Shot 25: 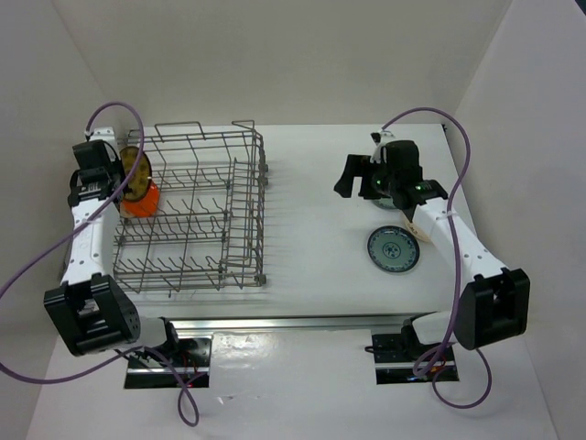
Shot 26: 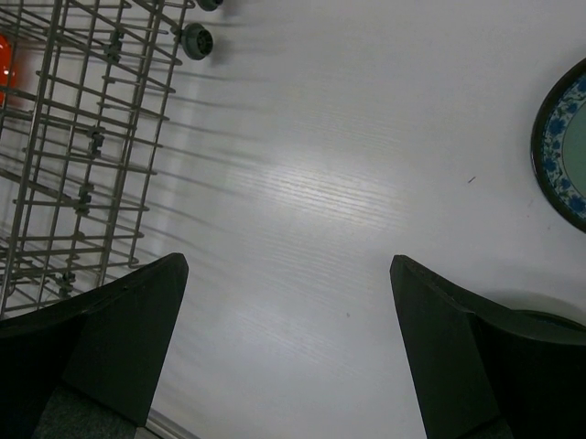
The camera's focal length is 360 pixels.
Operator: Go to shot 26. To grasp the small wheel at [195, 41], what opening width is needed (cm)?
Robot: 3.4 centimetres, roughly.
